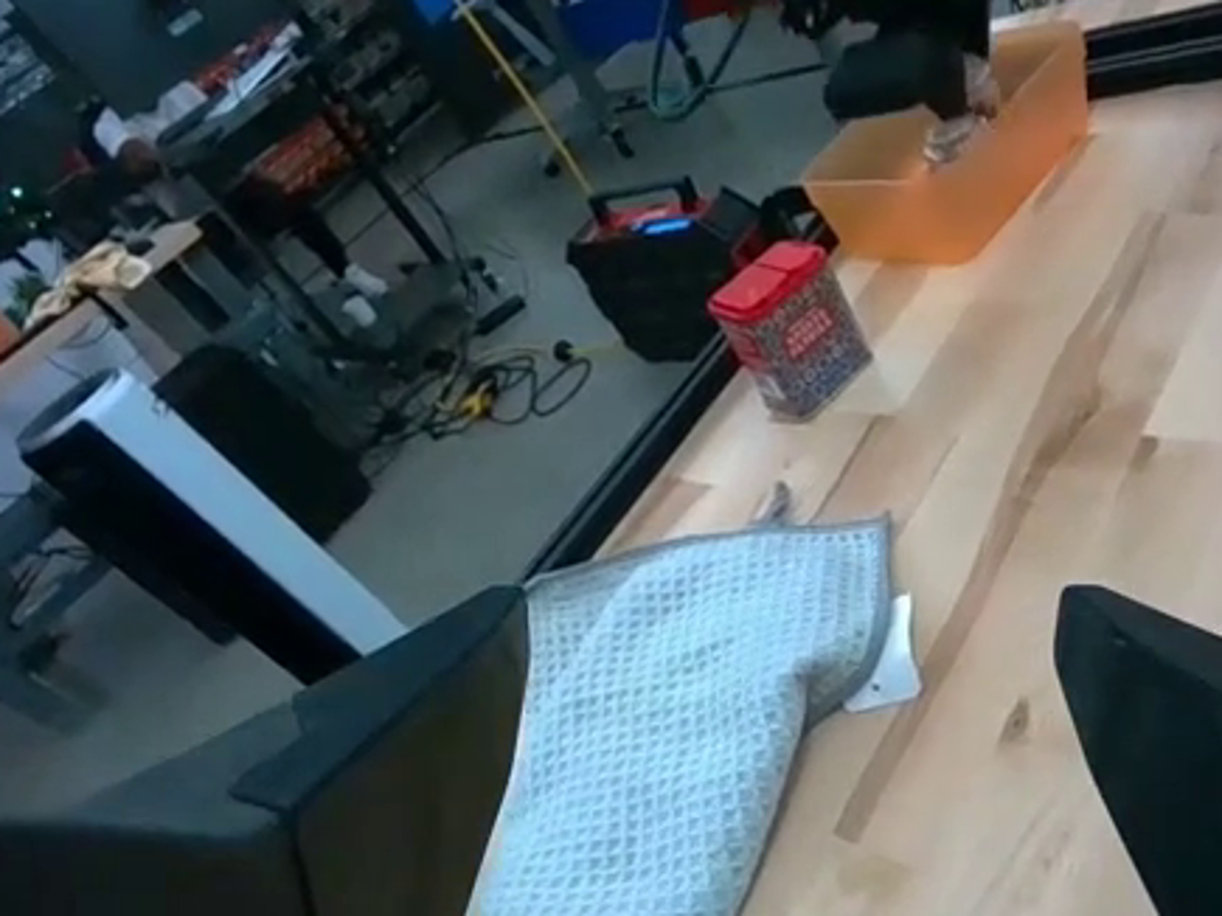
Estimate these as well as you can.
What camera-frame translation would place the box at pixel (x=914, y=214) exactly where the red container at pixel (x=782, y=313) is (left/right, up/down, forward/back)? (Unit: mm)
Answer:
Left 90 mm; down 75 mm; back 69 mm
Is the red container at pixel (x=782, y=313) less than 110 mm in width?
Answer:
Yes
